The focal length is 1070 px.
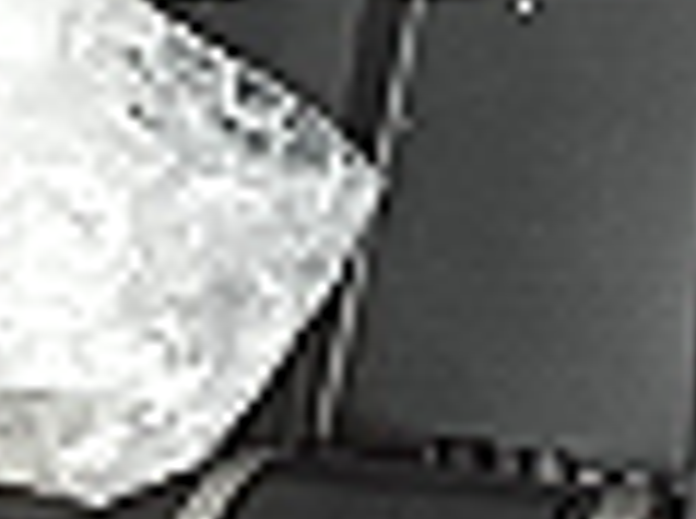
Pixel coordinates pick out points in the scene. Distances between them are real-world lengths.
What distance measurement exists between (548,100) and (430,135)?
6.3 cm

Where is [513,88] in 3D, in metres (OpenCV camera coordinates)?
(0.082, -0.085, 0.520)

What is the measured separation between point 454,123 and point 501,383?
0.14 meters

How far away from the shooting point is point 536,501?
0.37 metres

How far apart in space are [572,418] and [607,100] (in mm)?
153

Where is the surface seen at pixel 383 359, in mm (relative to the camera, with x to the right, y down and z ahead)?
(18, 47, 507)

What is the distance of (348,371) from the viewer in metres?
0.51

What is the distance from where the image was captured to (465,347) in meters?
0.49

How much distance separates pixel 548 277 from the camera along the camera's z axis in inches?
18.90

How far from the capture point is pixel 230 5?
591 millimetres

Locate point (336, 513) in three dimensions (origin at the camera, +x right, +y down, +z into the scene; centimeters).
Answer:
(-0.3, 9.1, 39.3)

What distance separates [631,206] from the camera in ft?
1.54

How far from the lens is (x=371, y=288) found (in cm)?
52.2

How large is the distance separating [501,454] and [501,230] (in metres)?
0.11

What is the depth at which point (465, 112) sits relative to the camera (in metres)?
0.53

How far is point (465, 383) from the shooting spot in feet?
1.58

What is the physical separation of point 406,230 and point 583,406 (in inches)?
5.10
